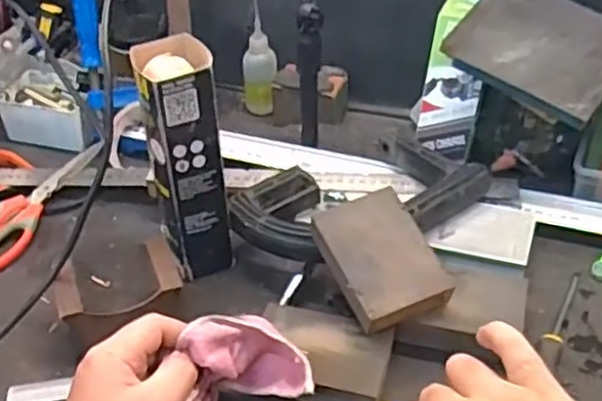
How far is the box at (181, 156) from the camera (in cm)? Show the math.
Opposite edges: (167, 37), (212, 274)
Real size ≈ 19.8 cm
Size in pixels = √((212 - 167)² + (274 - 37)²) = 241 px
Focal length ≈ 730 px
Depth = focal length × real size / size in pixels = 730 × 19.8 / 241 = 60.0 cm
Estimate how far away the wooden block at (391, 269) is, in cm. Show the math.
Opposite edges: (353, 200), (412, 317)
Real size ≈ 9.9 cm
Size in pixels = √((412 - 353)² + (317 - 200)²) = 131 px
Depth = focal length × real size / size in pixels = 730 × 9.9 / 131 = 55.2 cm
